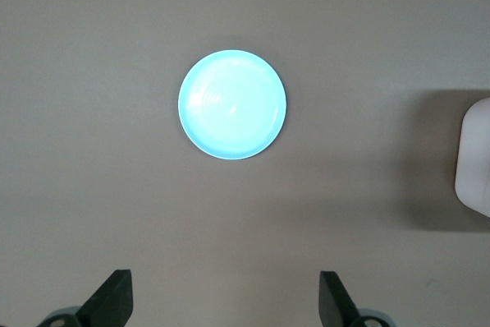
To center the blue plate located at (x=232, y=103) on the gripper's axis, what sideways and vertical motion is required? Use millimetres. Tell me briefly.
It's 13 mm to the left and 142 mm up.
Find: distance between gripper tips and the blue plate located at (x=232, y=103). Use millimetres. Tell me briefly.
approx 433 mm
